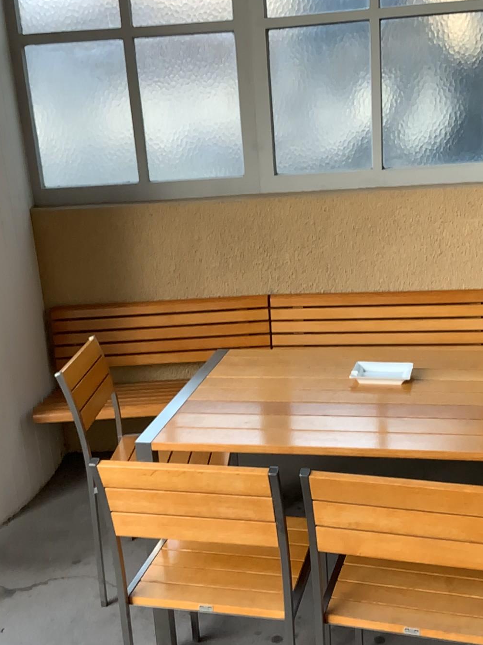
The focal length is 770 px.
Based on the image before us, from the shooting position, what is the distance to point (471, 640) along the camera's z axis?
1720mm

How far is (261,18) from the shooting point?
3.55 meters

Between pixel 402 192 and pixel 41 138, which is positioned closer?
pixel 402 192

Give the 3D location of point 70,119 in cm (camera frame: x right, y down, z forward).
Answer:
(-82, -97, 375)

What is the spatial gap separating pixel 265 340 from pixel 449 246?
955mm

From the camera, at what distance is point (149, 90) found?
3.70m

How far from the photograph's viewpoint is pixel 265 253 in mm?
3674

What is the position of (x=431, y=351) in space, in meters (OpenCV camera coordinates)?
(0.75, 0.12, 3.03)

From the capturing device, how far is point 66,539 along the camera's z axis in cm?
315

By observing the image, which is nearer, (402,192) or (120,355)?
(402,192)

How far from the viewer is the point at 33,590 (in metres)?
2.81

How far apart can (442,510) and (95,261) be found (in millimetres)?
2510

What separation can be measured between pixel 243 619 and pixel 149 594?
623 mm

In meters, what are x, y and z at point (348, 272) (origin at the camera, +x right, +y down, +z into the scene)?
(0.50, -0.24, 3.62)

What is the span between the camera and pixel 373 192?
3545 millimetres

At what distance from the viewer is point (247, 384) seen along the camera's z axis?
263 cm

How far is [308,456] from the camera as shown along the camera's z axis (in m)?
2.04

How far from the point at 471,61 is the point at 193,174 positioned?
1387 millimetres

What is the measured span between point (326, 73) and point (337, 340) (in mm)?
1243

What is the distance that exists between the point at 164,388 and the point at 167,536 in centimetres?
184
